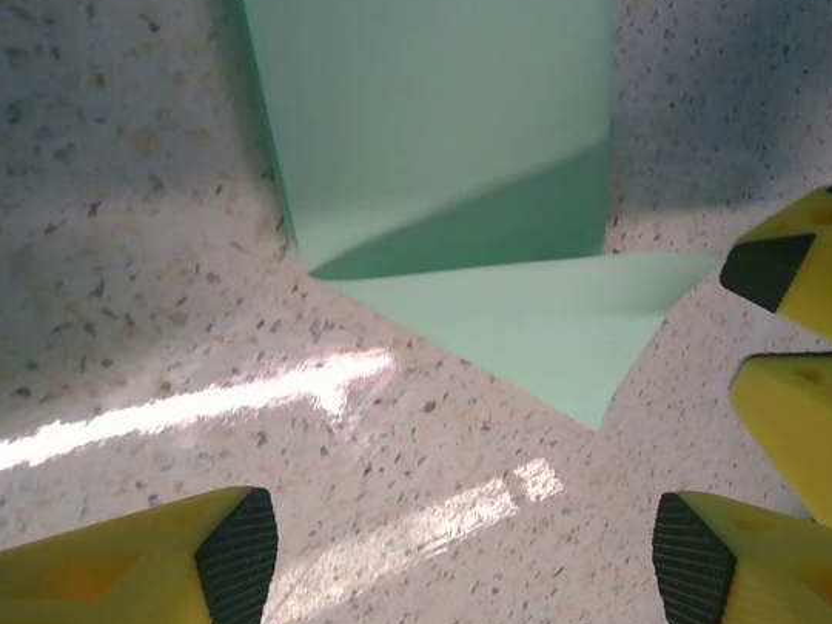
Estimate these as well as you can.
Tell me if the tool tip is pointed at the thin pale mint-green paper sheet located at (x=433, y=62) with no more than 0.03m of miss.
no
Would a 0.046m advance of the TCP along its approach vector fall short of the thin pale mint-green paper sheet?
yes
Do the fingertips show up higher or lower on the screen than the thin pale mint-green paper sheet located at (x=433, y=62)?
lower
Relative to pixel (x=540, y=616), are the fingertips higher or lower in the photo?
higher
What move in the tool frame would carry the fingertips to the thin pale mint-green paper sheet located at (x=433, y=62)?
left by 0.008m, up by 0.059m and forward by 0.074m
